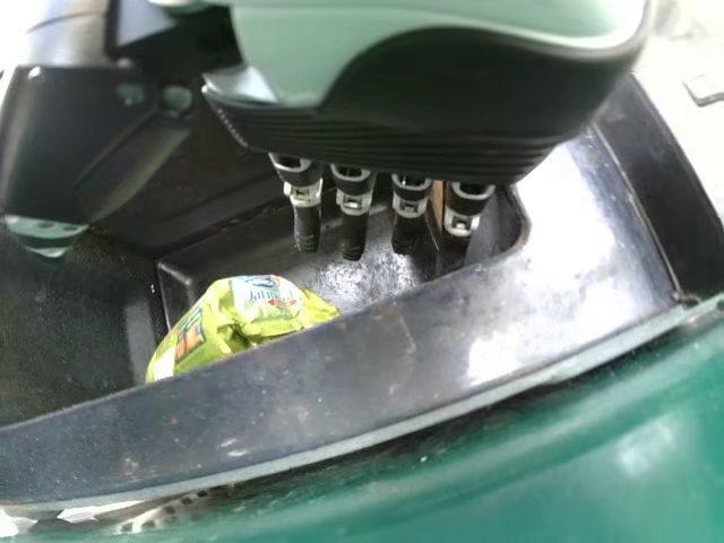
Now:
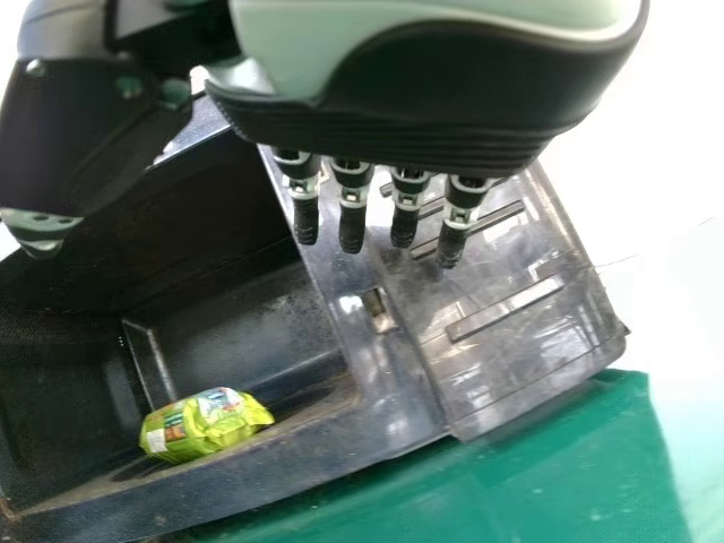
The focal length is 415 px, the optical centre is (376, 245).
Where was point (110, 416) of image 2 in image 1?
[122, 367]
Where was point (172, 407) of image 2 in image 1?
[193, 312]
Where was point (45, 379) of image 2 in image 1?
[45, 300]
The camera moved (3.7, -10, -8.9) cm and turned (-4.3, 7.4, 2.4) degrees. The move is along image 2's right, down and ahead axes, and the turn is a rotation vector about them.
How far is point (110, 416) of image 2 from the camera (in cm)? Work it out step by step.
Same point in image 1: (122, 367)
Lens distortion: too large to triangulate
Depth by eye: about 40.0 cm
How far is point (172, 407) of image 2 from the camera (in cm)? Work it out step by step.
Same point in image 1: (193, 312)
Lens distortion: too large to triangulate
Depth by eye: about 28.0 cm
